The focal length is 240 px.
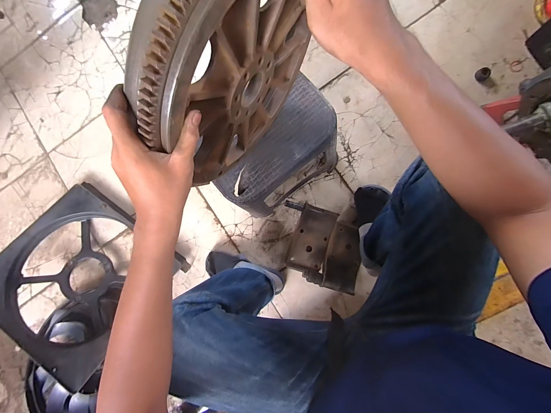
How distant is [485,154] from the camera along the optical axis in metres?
0.240

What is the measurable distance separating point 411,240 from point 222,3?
37.5cm

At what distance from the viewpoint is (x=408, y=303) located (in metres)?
0.389

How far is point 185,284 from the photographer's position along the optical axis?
2.659 ft

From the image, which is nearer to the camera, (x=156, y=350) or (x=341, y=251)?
(x=156, y=350)

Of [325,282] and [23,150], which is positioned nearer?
[325,282]

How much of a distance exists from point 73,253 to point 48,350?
0.303 meters

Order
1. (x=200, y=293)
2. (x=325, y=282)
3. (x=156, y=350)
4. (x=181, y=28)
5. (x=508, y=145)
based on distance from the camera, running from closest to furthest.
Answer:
(x=181, y=28)
(x=508, y=145)
(x=156, y=350)
(x=200, y=293)
(x=325, y=282)

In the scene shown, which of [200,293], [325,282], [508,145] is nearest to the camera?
[508,145]

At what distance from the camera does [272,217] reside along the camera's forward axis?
0.787m

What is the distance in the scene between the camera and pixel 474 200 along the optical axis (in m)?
0.264

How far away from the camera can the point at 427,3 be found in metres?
0.750

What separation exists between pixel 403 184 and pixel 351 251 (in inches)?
15.17

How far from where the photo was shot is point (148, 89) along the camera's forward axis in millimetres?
198

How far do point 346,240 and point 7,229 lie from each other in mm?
1227

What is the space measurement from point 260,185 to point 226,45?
11.01 inches

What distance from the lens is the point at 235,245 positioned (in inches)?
31.26

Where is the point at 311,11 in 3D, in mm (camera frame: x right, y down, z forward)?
(31, -167, 209)

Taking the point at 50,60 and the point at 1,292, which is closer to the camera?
the point at 1,292

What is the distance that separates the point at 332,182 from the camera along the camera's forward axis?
0.765 metres

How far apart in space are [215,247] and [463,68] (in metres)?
0.936

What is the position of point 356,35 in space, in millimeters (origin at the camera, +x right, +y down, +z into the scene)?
(70, -148, 210)

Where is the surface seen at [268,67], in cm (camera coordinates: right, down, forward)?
(-1.0, -18.9, 33.2)
